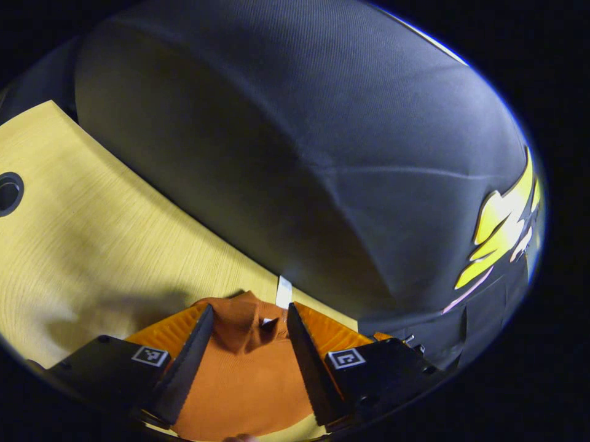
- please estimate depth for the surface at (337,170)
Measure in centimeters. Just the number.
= 15.0
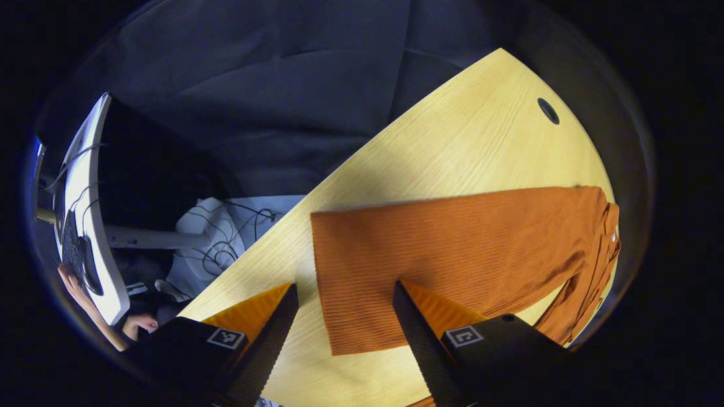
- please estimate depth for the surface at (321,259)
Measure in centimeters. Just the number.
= 13.6
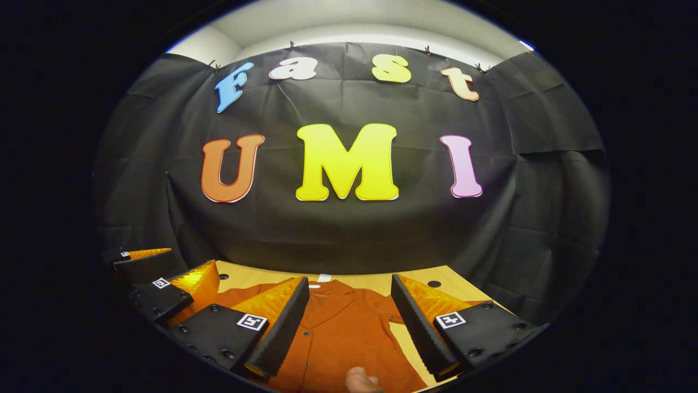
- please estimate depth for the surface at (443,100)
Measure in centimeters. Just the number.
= 64.7
